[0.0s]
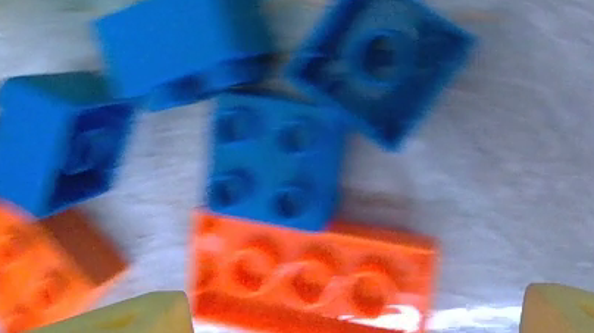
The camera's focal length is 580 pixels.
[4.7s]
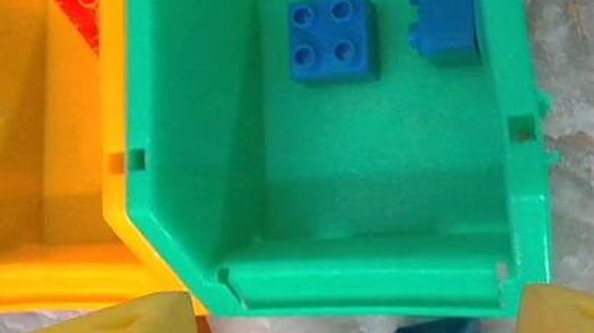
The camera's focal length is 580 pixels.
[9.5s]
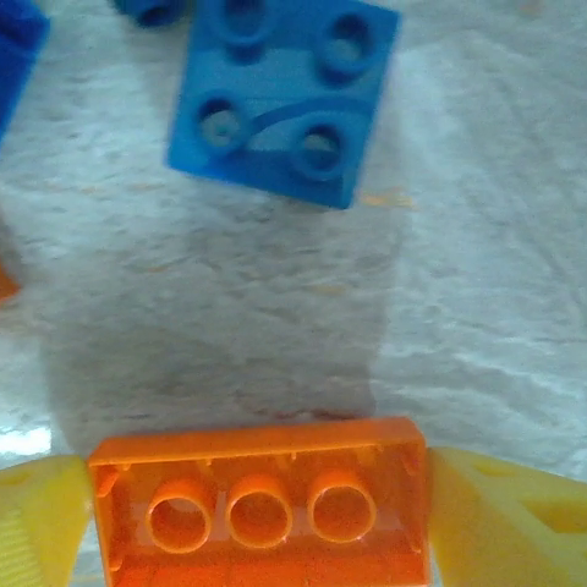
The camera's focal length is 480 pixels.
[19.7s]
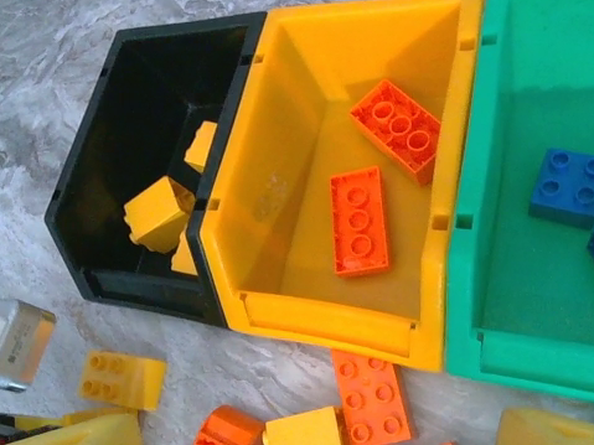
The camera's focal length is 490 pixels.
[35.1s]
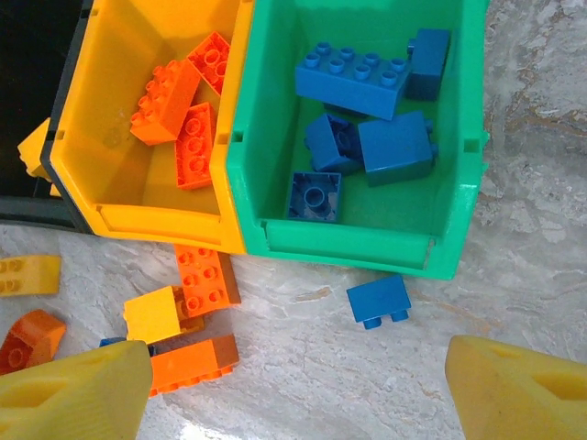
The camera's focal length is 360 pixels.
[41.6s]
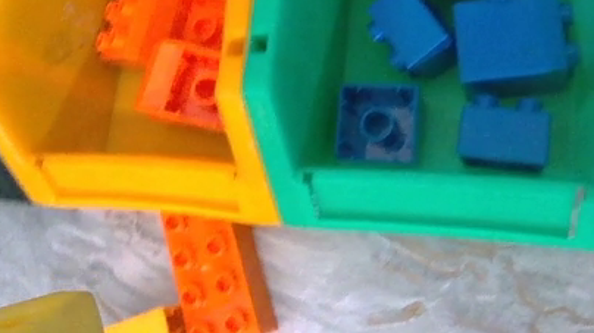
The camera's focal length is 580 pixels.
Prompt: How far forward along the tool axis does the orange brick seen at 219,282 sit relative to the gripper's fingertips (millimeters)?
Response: about 111 mm

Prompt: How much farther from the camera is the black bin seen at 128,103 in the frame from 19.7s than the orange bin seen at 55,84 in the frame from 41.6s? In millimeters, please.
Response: 83 mm

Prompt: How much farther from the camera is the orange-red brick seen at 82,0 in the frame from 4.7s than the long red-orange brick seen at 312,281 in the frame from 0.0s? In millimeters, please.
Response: 108 mm

